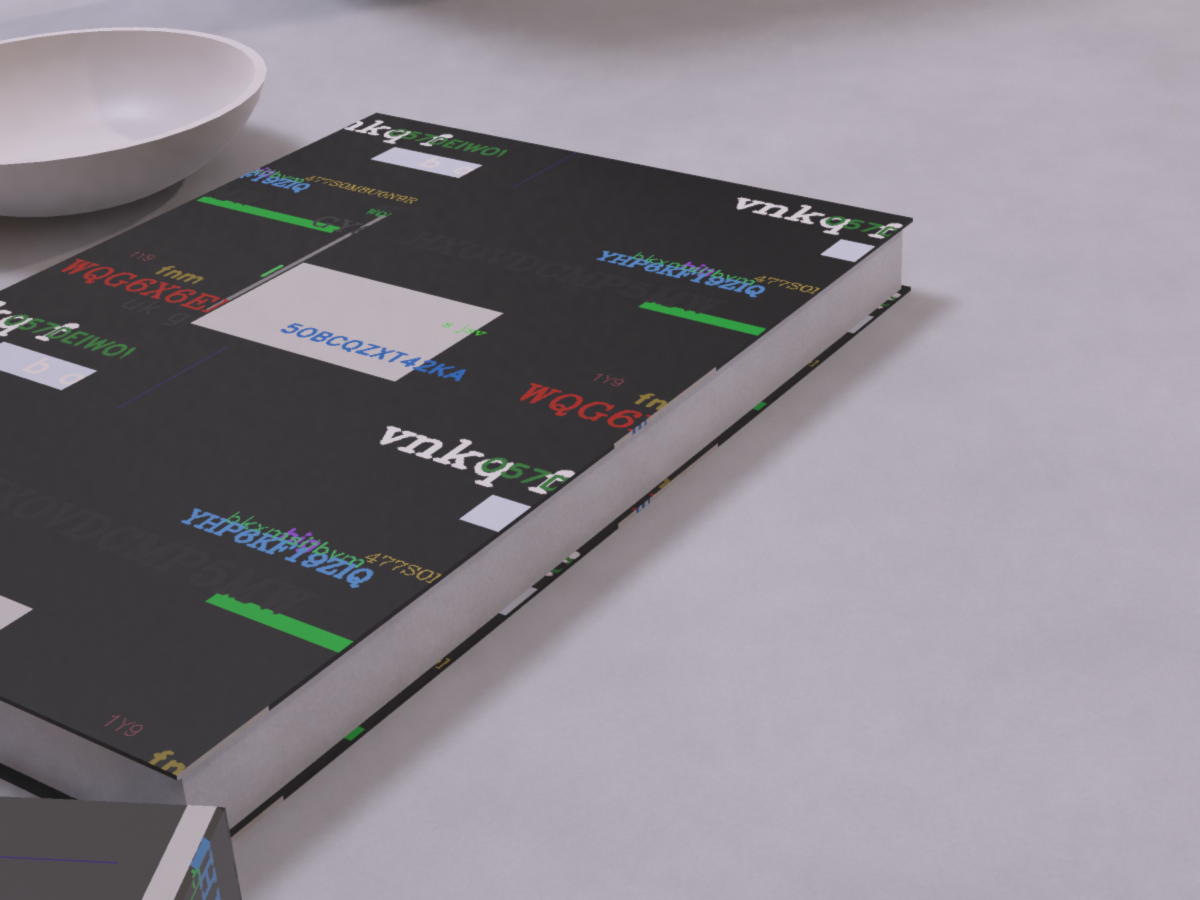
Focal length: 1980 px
Query: What's the camera depth reading for the book at (x=365, y=434)?
Result: 0.375 m
Query: what's the gap in depth from the spot at (x=12, y=531) to the spot at (x=231, y=84)
Result: 0.215 m
Query: Camera-to-spot at (x=212, y=703) range?
Result: 0.301 m
Query: So how far away from us is the spot at (x=558, y=642) in this picture?
Result: 0.343 m
